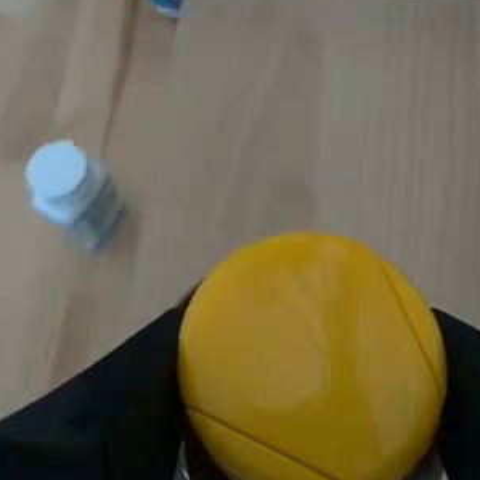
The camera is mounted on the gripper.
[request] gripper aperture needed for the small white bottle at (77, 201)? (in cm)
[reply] 5.2 cm.
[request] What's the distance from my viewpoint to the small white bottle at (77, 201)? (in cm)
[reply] 34.7 cm.
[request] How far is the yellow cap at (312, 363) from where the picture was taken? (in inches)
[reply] 3.5 in.
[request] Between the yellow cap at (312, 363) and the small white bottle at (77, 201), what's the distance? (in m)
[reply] 0.293 m.
